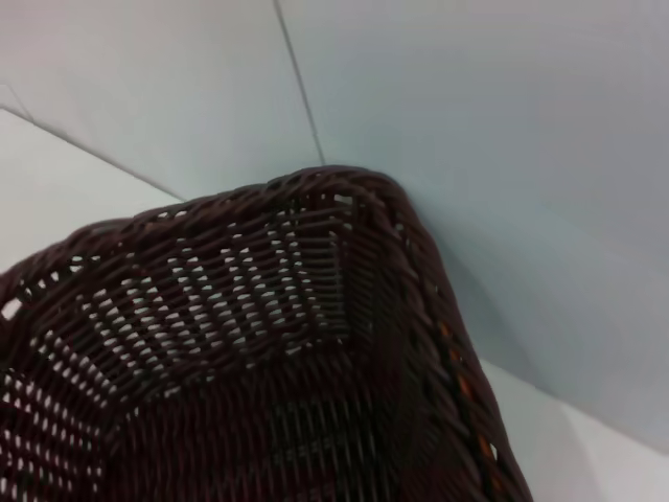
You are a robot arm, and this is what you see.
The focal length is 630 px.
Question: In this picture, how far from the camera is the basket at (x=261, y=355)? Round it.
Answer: 36 centimetres

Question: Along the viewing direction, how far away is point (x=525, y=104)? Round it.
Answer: 20 centimetres

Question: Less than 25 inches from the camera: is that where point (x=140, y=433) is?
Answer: yes

